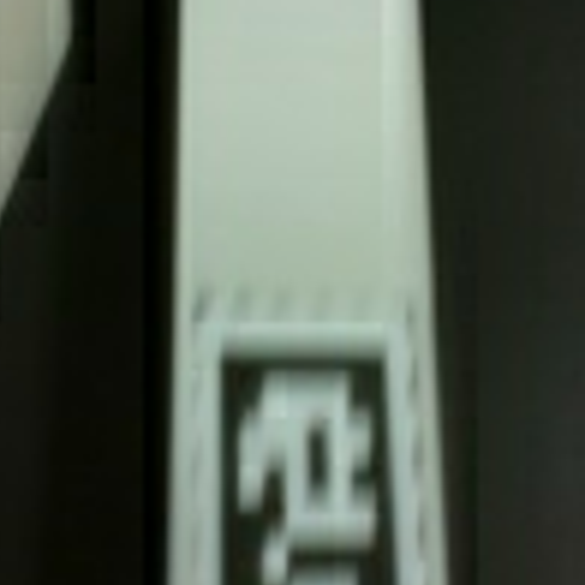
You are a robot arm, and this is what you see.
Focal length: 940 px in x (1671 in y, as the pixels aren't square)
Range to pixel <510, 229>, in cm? Estimated at 15.3 cm.
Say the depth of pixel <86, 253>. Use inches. Estimated at 5.6 in.
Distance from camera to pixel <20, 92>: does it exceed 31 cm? No.
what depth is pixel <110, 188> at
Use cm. Approximately 14.4 cm.
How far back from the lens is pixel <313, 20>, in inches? Close to 4.8 in.
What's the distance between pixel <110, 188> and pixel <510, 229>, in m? 0.064 m or so.
